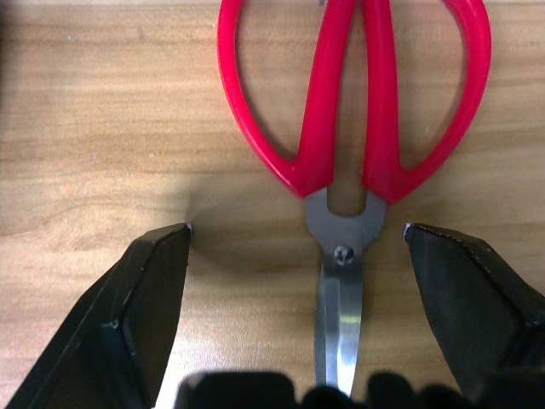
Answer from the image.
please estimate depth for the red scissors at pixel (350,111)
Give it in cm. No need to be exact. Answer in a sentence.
The red scissors at pixel (350,111) lies at roughly 11cm from the camera.
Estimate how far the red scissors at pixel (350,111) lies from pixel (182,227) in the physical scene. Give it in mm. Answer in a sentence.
The distance from pixel (182,227) to the red scissors at pixel (350,111) is 64mm.
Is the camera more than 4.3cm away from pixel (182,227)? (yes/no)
Yes
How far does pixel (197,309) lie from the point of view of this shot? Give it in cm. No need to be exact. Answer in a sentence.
From the lens, pixel (197,309) is about 11cm away.
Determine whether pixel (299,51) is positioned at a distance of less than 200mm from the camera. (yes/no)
Yes
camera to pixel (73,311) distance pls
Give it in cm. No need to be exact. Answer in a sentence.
In camera coordinates, pixel (73,311) has a depth of 6cm.
